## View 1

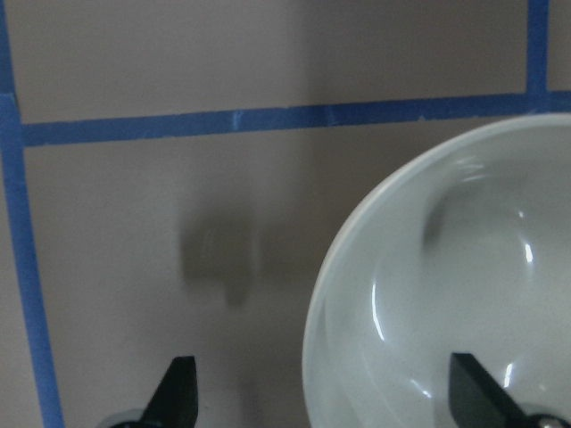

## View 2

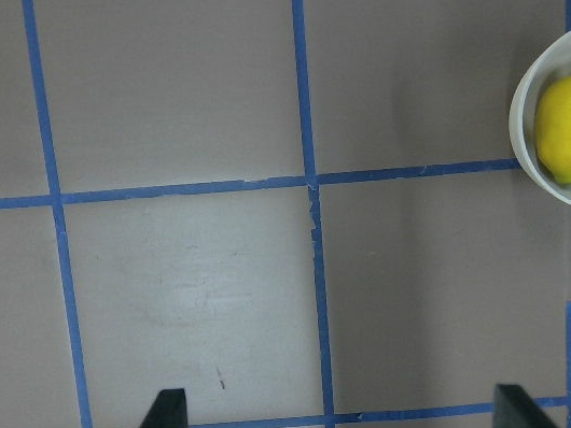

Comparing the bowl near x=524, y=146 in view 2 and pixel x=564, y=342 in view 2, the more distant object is pixel x=564, y=342 in view 2.
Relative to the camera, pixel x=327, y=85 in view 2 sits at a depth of 45.5 centimeters.
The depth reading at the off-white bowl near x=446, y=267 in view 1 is 19.9 centimeters.
